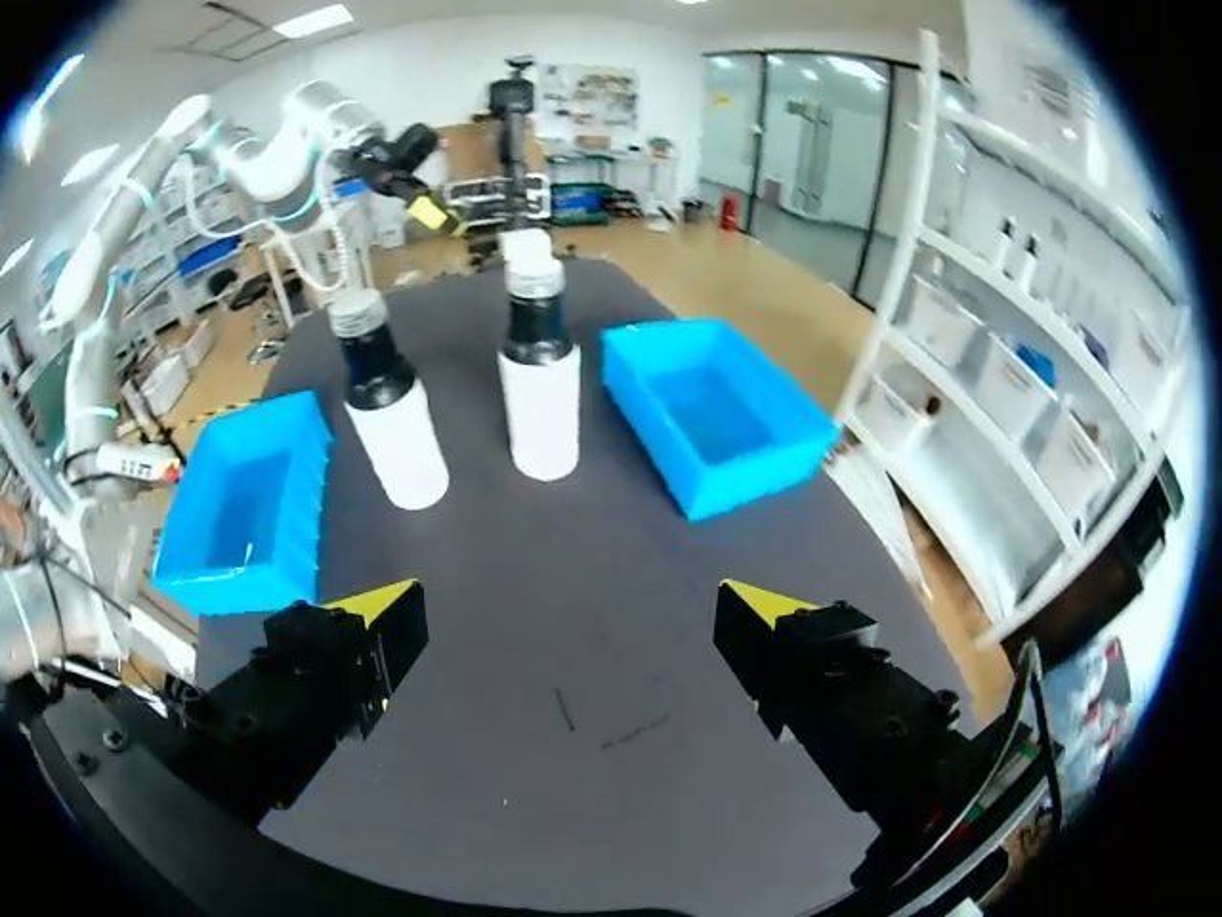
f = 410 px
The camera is 29.5 centimeters above the work surface.
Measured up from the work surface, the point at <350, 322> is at 18.8 centimeters.
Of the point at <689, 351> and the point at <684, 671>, the point at <689, 351> is higher.
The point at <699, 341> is 4.4 centimeters above the work surface.
